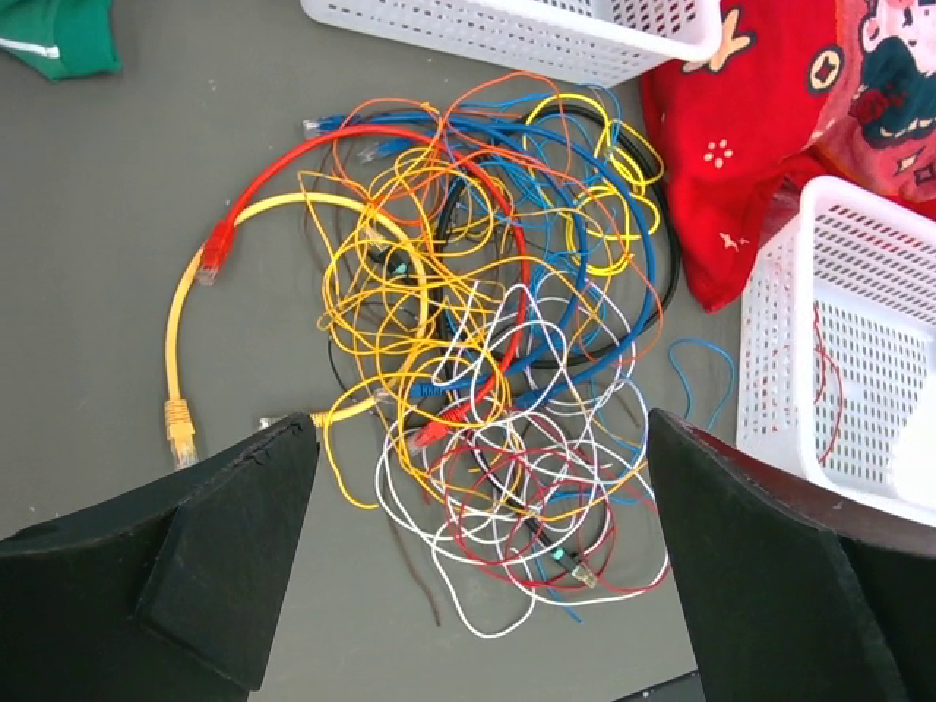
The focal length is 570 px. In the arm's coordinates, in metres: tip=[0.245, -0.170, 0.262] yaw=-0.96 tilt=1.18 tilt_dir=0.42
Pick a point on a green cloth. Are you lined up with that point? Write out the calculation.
Green cloth: pixel (66, 32)
Going straight down, the gripper lands at: (329, 473)
Error right in the image ≈ -0.174 m
Error up in the image ≈ 0.248 m
Image right, in the arm's axes = (cos(yaw), sin(yaw)) = (cos(-0.96), sin(-0.96)) = (0.574, -0.819)
Image up, in the arm's axes = (-sin(yaw), cos(yaw)) = (0.819, 0.574)
Move = error right * image right + error up * image up = -0.174 * (0.574, -0.819) + 0.248 * (0.819, 0.574) = (0.103, 0.285) m
Goal = tip + move = (0.245, -0.170) + (0.103, 0.285) = (0.348, 0.115) m
Length of the move = sqrt(0.103^2 + 0.285^2) = 0.303 m
Lined up (within 0.02 m)? 0.303 >= 0.02, so no
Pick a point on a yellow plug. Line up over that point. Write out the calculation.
Yellow plug: pixel (180, 430)
Going straight down, the gripper lands at: (329, 473)
Error right in the image ≈ -0.088 m
Error up in the image ≈ 0.021 m
Image right, in the arm's axes = (cos(yaw), sin(yaw)) = (cos(-0.96), sin(-0.96)) = (0.574, -0.819)
Image up, in the arm's axes = (-sin(yaw), cos(yaw)) = (0.819, 0.574)
Move = error right * image right + error up * image up = -0.088 * (0.574, -0.819) + 0.021 * (0.819, 0.574) = (-0.033, 0.084) m
Goal = tip + move = (0.245, -0.170) + (-0.033, 0.084) = (0.212, -0.086) m
Length of the move = sqrt((-0.033)^2 + 0.084^2) = 0.090 m
Already lined up (within 0.02 m)? 0.090 >= 0.02, so no
